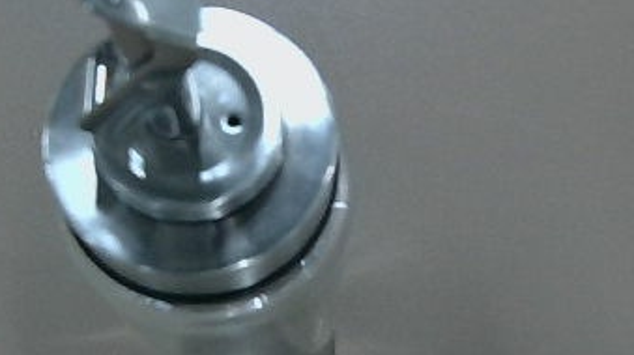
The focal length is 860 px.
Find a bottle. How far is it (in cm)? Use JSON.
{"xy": [195, 169], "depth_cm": 14.1}
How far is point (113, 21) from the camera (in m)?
0.11
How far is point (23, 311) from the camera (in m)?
0.30
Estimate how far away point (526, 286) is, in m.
0.31
